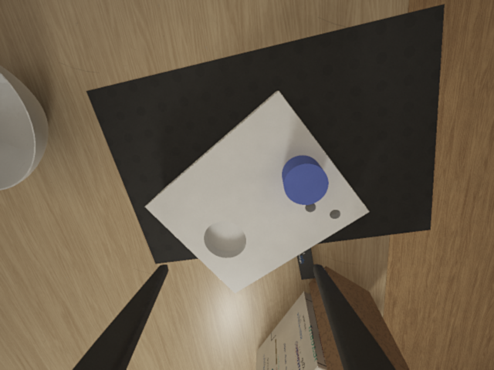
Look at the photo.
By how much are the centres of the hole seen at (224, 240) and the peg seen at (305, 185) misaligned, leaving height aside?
12.2 cm.
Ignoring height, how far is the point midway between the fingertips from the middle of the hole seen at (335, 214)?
9.7 cm.
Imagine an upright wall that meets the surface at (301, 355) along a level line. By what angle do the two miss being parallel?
0°.
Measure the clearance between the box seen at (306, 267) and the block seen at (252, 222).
2.0 cm.
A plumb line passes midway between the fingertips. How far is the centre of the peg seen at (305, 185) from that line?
6.1 cm.
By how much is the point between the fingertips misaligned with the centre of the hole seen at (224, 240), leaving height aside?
6.7 cm.
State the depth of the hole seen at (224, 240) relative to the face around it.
1.4 cm.
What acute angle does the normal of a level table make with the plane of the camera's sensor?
69°.
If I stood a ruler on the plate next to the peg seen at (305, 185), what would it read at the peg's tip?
3.3 cm.
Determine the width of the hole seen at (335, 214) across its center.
1.2 cm.
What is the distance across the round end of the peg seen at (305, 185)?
4.2 cm.
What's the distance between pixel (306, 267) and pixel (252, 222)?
13.3 cm.
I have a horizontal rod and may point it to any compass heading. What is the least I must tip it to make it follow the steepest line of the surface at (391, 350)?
90°.
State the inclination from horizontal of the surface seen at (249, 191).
0°.
